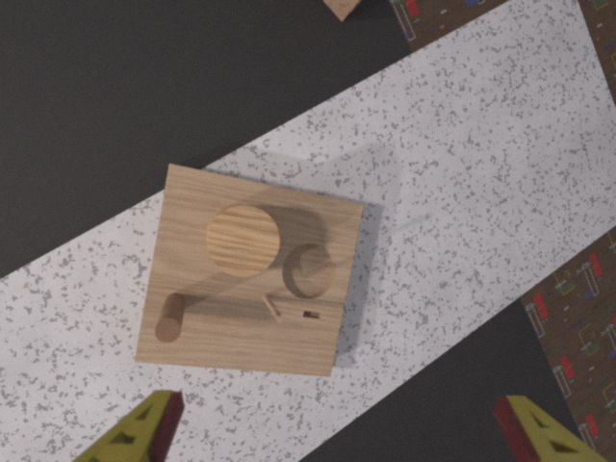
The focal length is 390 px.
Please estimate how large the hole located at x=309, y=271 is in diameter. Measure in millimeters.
Approx. 42 millimeters
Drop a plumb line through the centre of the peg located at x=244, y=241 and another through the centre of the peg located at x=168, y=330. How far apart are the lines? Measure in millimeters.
Approx. 62 millimeters
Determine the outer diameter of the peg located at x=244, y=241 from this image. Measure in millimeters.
Approx. 44 millimeters
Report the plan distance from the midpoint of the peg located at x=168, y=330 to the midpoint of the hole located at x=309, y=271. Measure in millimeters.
Approx. 97 millimeters
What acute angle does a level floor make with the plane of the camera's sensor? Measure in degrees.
Approx. 16 degrees
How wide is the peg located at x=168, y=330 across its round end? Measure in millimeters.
Approx. 14 millimeters
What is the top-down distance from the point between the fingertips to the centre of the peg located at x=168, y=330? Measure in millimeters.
Approx. 54 millimeters
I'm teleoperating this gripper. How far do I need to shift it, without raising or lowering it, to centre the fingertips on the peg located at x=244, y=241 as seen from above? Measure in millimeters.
Approx. 25 millimeters
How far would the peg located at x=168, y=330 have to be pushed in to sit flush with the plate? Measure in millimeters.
Approx. 60 millimeters
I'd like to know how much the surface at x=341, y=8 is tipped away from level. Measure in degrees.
Approx. 90 degrees
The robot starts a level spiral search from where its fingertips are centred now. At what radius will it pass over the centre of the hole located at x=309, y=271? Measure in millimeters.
Approx. 46 millimeters
